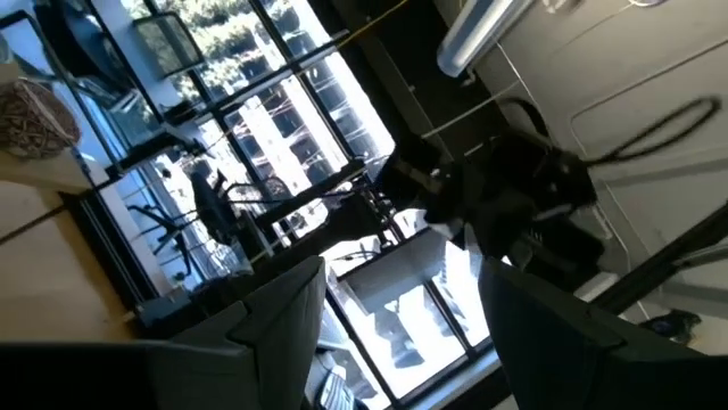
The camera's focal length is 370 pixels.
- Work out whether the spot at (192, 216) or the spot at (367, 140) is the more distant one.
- the spot at (367, 140)
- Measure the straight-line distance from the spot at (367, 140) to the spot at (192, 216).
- ~1.66 meters
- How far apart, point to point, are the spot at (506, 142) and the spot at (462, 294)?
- ~3.34 meters
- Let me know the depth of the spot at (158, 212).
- ~2.87 meters
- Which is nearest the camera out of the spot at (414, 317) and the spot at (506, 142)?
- the spot at (506, 142)
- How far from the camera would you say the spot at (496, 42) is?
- ~3.05 meters
